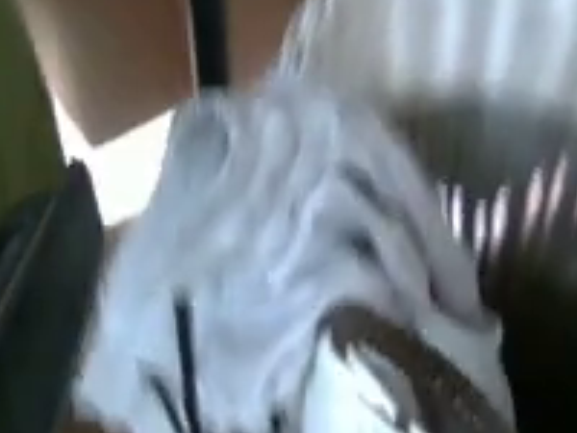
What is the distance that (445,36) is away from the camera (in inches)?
23.70

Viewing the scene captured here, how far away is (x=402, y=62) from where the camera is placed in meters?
0.610

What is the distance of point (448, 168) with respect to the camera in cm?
66.7

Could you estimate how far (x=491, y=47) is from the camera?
60.5 cm
